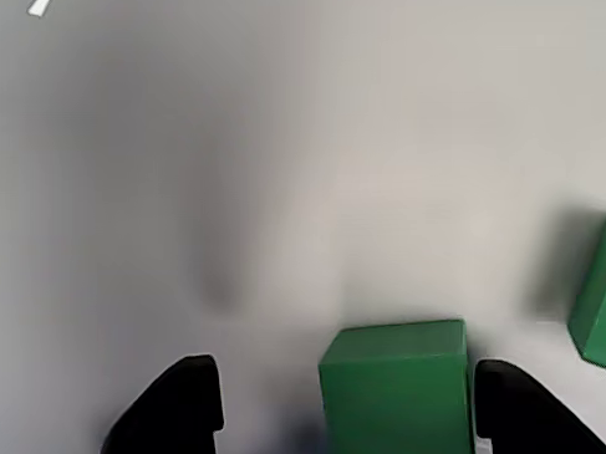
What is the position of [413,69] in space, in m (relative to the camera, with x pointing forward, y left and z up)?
(0.114, -0.019, 0.027)

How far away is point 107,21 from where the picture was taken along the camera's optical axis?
0.125 m

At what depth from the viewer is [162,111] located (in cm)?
12.5

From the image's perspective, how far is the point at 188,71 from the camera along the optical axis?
0.123 m

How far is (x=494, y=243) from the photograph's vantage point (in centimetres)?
11.3

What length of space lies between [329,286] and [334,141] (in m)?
0.026

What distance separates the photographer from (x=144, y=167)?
12.7 cm

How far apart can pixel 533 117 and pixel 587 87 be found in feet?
0.037

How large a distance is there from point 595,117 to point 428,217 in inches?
1.34

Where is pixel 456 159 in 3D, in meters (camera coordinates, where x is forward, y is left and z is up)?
(0.114, -0.026, 0.011)

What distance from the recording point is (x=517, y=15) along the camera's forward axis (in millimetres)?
108

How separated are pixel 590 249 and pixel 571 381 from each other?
24 mm

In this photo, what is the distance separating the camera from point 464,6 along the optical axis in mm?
110

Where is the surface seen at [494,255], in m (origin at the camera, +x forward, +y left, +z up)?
(0.113, -0.033, -0.005)

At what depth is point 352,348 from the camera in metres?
0.108

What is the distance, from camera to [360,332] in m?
0.116

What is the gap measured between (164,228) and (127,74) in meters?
0.031

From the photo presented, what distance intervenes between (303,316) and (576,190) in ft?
0.175
